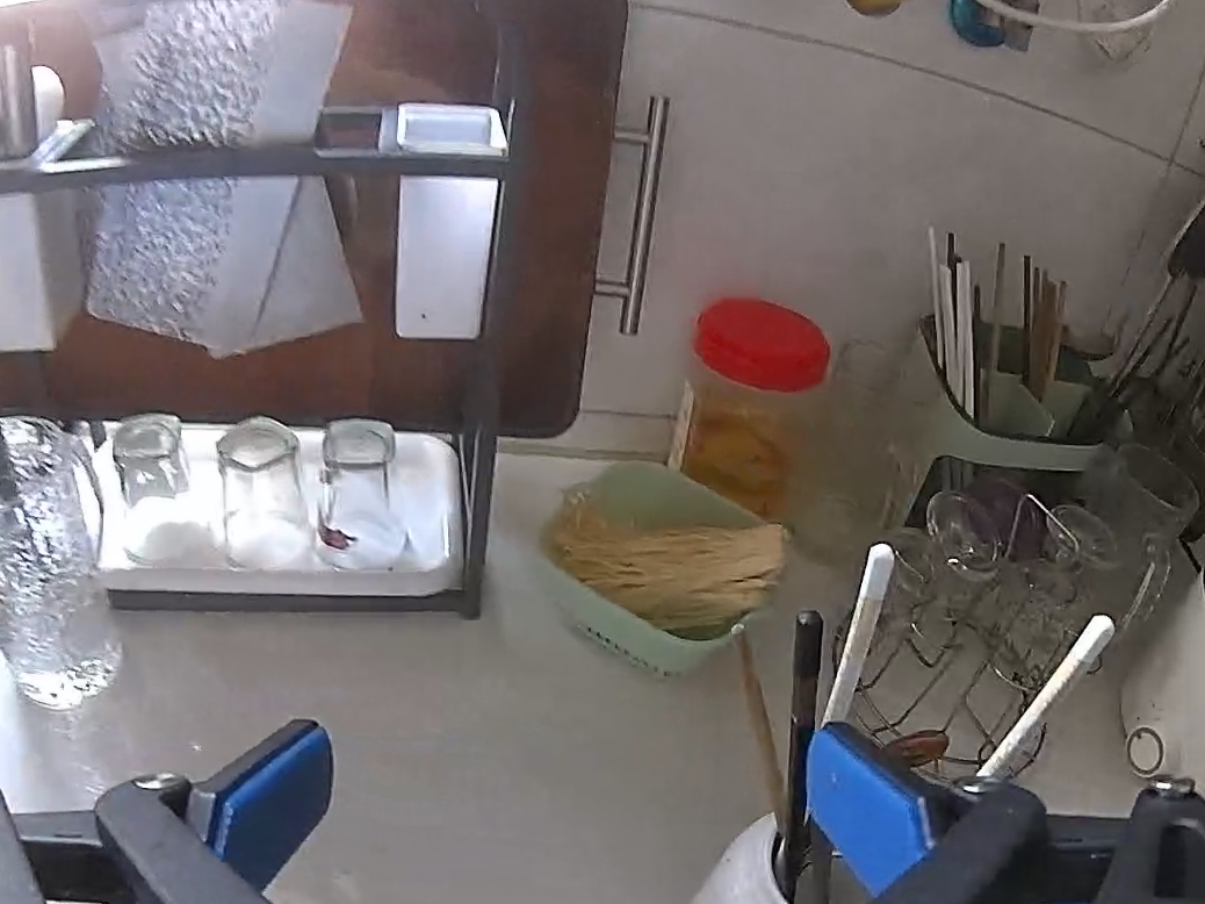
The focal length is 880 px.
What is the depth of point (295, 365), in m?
0.525
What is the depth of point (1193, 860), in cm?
7.6
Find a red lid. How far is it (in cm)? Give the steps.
Position in the image: (757, 345)
Edge pixels: (695, 323), (826, 367)
Apparent size = sqrt((826 - 695)^2 + (367 - 323)^2) = 138 px
True size: about 9.2 cm
Distance = focal length * true size / apparent size = 880 * 9.2 / 138 = 58.7 cm
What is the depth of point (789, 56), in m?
0.491
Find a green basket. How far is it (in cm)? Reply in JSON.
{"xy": [647, 497], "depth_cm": 59.6}
